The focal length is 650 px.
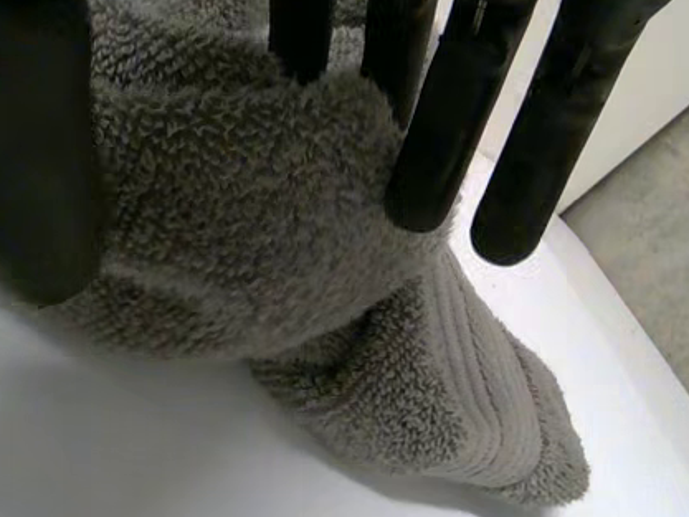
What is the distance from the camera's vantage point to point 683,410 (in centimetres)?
55.5

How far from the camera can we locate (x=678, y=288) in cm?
67.4

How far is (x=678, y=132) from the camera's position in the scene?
0.757m

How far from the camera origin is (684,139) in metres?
0.747

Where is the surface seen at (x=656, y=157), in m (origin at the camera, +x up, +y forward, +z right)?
(0.114, 0.764, 0.352)

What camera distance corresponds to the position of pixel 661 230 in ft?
2.356

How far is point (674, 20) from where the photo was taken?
26.64 inches

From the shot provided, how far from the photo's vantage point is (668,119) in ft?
2.471

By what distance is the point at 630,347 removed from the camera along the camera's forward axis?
0.580 m

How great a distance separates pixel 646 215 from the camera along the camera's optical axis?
741mm
